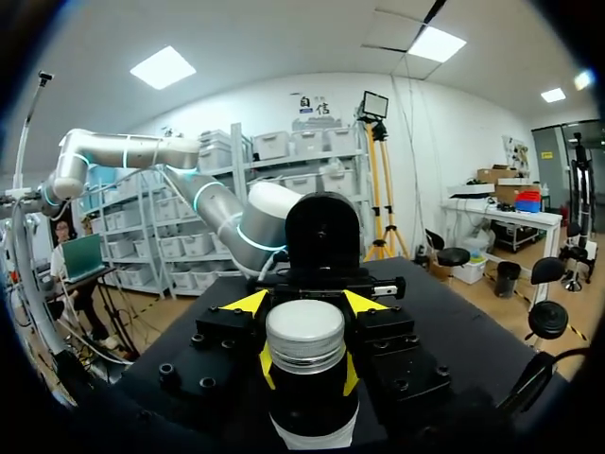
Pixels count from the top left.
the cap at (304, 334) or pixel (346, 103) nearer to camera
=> cap at (304, 334)
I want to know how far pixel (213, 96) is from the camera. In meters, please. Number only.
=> 2.017
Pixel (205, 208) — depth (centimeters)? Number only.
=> 41.1
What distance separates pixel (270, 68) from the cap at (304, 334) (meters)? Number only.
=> 2.536
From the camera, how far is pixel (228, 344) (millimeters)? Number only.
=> 65
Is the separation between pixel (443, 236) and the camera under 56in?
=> Nope
